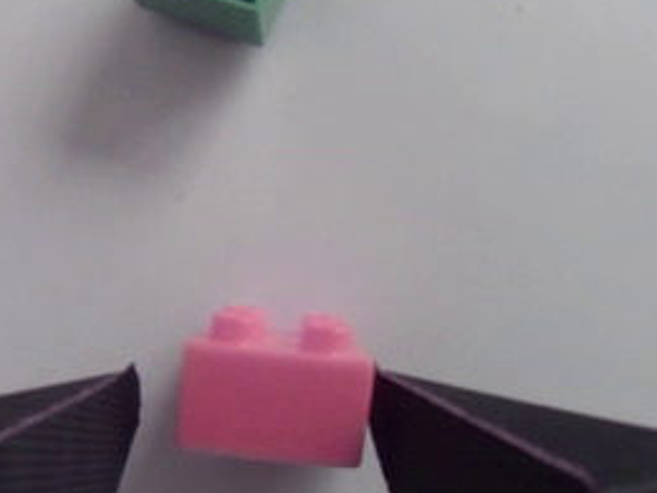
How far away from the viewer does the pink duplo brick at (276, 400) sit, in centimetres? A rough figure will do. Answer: 9
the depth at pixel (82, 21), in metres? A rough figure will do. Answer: 0.12
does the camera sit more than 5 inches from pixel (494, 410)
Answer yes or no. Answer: No
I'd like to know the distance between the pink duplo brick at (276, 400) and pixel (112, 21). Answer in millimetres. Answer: 95
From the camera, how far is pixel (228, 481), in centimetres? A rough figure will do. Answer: 12
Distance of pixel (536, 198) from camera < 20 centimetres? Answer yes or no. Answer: Yes
